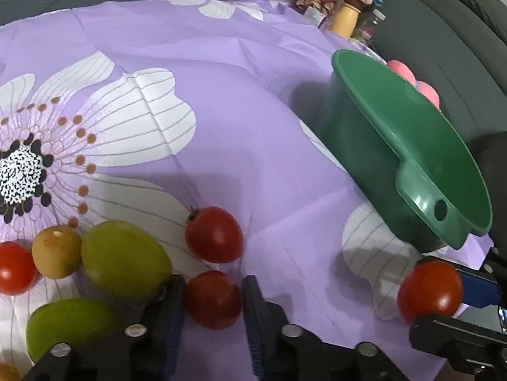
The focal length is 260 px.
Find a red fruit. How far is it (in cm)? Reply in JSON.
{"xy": [213, 234], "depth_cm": 12.1}
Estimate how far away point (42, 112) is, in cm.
12.2
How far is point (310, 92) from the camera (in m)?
0.25
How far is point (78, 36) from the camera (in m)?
0.20
